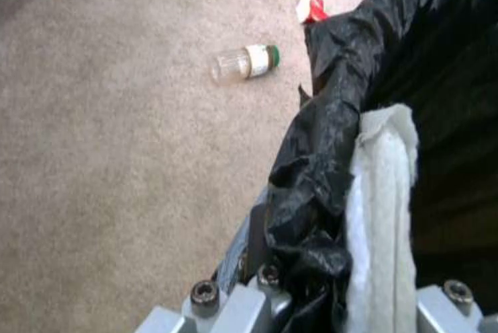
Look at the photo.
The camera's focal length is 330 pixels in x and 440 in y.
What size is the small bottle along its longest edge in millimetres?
165 mm.
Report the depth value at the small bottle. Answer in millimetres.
735 mm.
